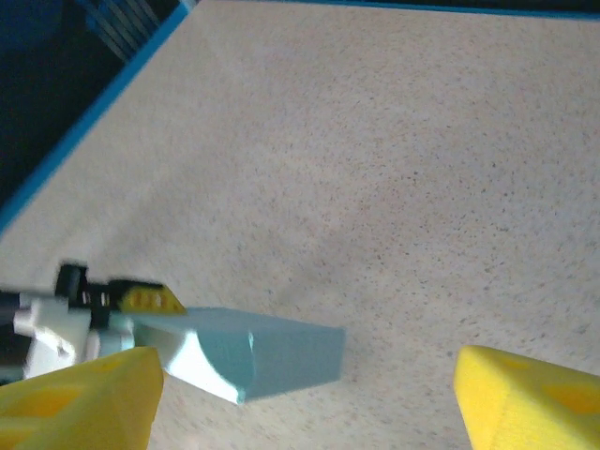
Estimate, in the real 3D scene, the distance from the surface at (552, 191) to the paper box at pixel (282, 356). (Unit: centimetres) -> 29.9 centimeters
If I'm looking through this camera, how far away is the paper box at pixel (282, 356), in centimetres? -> 23.3 centimeters
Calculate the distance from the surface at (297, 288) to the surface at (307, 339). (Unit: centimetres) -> 14.3 centimeters
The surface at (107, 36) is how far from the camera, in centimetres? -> 72.3 centimeters
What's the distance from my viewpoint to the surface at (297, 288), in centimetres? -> 39.5 centimeters
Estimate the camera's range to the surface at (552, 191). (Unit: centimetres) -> 34.6 centimeters
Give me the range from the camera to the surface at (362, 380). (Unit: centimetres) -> 33.2 centimeters
